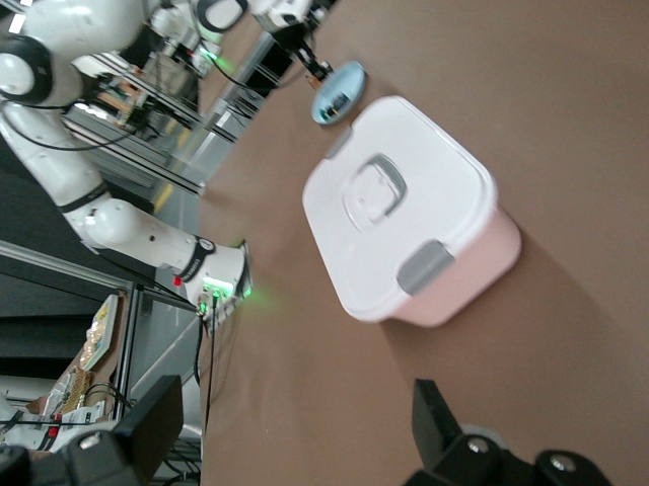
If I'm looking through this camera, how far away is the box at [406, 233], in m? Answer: 0.469m
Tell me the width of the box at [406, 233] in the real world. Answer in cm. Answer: 23.6cm
